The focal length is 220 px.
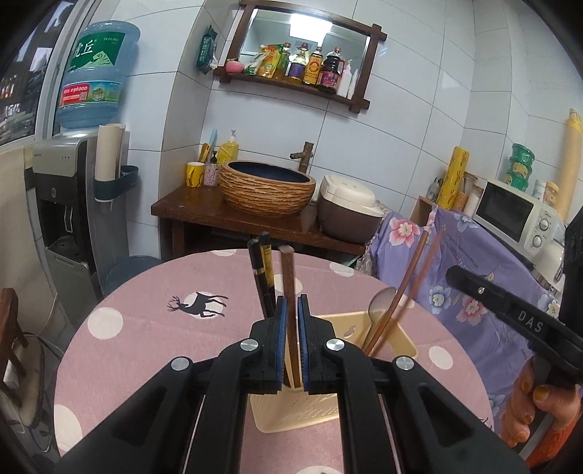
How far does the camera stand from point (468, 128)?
0.928 meters

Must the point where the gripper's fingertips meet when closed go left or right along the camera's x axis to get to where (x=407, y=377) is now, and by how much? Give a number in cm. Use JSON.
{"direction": "right", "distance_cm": 3.7}

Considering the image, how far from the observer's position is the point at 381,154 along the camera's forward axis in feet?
3.512

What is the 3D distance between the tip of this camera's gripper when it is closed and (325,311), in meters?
0.324

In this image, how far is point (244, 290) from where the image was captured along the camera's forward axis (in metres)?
0.431

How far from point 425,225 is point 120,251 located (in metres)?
1.543

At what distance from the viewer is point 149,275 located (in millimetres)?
381

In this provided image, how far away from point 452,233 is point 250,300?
984 mm

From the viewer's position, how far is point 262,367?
0.069 m

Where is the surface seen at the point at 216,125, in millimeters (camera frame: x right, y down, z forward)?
(-376, -592, 960)

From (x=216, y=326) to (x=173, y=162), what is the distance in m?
0.730

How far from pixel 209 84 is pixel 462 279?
3.859ft

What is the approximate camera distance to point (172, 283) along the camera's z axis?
15.14 inches

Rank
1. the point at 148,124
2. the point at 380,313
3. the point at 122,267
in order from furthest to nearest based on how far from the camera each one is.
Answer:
the point at 122,267
the point at 148,124
the point at 380,313

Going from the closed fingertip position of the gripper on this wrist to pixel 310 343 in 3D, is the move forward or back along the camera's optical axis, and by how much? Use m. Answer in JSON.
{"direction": "back", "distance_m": 0.051}

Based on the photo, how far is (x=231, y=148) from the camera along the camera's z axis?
962mm

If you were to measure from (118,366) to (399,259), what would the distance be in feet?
2.808

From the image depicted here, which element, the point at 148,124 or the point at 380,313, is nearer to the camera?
the point at 380,313

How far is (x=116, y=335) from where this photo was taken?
0.794 feet

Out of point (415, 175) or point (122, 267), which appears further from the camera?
point (415, 175)

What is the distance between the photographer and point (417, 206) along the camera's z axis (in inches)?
47.28

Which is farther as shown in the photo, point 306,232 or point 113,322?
point 306,232

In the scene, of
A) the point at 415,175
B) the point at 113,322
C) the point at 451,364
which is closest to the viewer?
the point at 113,322

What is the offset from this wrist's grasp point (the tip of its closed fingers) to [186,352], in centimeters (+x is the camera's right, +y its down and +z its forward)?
(-15.4, 12.1, 14.1)

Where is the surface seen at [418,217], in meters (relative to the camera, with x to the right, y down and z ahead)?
(0.763, -0.163, 1.189)

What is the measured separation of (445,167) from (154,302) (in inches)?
60.65

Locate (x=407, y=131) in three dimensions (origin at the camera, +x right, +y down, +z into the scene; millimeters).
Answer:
(637, -629, 1006)
